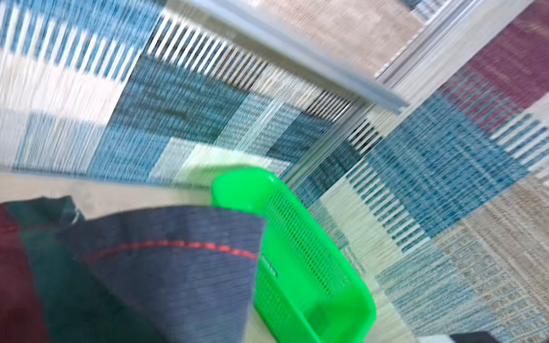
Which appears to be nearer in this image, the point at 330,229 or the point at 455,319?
the point at 455,319

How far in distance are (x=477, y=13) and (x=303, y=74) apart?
340 mm

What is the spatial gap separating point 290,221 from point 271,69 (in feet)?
1.126

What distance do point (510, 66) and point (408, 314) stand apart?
18.82 inches

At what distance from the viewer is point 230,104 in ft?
2.302

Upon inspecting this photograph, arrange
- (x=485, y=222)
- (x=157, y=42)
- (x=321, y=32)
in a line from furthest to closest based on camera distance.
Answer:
(x=485, y=222) > (x=321, y=32) > (x=157, y=42)

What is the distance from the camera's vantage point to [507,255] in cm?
74.4

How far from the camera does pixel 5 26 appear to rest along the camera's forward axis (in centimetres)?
37.1

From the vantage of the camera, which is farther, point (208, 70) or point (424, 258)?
point (424, 258)

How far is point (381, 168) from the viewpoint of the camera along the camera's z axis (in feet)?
2.911

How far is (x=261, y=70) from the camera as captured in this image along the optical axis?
67.8 centimetres

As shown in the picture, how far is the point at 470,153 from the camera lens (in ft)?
2.589

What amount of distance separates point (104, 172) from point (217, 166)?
0.894ft

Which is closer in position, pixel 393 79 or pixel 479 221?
pixel 479 221

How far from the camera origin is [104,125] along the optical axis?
0.561 m

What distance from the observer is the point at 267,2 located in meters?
0.571

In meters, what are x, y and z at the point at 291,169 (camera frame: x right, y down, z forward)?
(0.032, -0.006, 1.007)

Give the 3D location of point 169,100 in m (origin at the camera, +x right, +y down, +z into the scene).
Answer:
(-0.192, -0.121, 0.610)

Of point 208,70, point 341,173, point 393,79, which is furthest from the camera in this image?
point 341,173

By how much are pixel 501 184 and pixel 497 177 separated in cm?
1.3

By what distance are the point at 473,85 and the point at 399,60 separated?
0.464 ft

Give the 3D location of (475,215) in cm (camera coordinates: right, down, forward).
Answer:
(35.4, 7.7, 77.7)

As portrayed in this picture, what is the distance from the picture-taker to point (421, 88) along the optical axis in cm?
85.1
